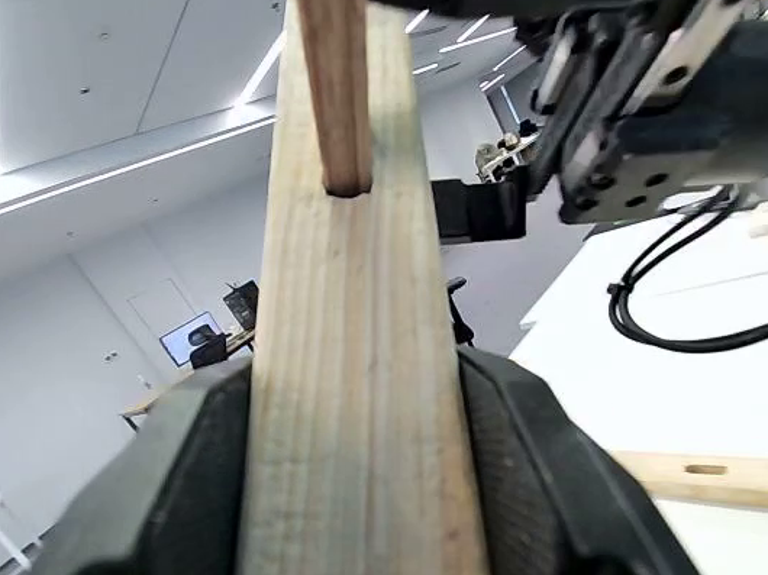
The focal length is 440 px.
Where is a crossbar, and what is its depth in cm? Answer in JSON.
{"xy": [334, 78], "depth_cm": 8.7}
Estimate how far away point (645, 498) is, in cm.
5.5
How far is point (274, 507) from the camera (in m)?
0.073
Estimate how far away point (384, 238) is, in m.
0.098
